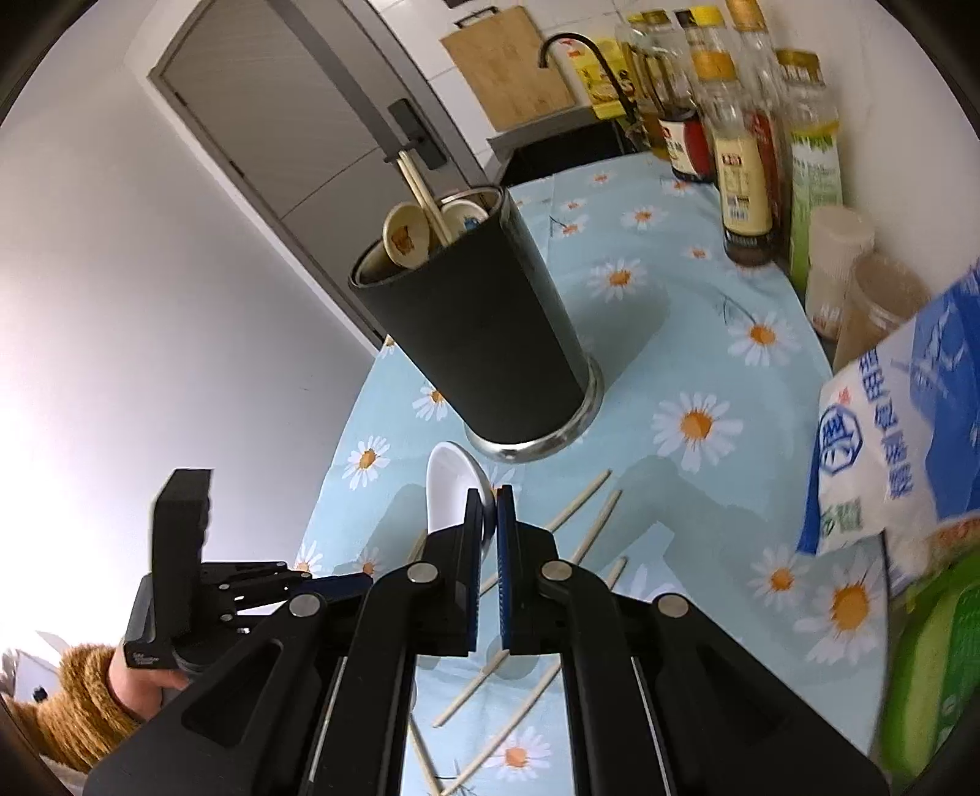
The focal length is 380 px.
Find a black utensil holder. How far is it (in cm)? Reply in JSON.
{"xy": [481, 319], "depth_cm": 19.0}
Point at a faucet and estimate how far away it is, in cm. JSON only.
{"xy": [628, 103], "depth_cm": 66.0}
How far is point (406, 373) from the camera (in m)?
0.413
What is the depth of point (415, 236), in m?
0.230
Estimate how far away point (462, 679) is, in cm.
19.0
